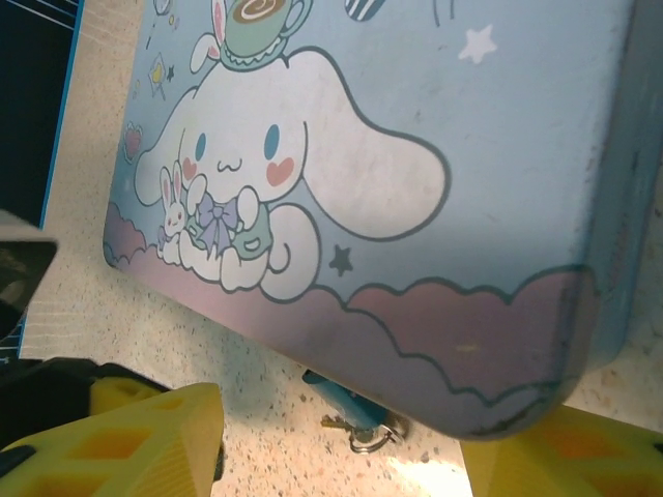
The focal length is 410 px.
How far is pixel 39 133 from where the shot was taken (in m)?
0.611

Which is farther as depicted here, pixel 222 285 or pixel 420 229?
pixel 222 285

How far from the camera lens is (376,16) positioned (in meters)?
0.076

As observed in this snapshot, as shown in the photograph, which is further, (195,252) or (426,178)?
(195,252)

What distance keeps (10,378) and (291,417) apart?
11.2 centimetres

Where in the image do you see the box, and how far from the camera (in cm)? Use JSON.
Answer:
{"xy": [414, 135], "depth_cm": 6.8}

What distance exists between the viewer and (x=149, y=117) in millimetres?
147

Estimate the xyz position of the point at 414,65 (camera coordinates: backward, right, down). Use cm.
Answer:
(-6.9, 1.4, -3.2)

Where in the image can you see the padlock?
(357,399)

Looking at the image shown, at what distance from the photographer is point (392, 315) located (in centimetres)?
6.8

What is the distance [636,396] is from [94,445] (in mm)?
123

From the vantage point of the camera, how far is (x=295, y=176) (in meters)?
0.088

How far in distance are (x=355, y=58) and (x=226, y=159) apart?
0.046m

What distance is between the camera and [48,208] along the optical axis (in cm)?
56.1

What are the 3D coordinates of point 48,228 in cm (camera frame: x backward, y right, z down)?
(-54.8, -38.9, -3.3)

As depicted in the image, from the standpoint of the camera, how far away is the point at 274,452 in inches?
7.51

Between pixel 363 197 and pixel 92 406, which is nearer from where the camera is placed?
pixel 363 197

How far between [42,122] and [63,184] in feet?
0.565

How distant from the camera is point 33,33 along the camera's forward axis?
58.5 centimetres
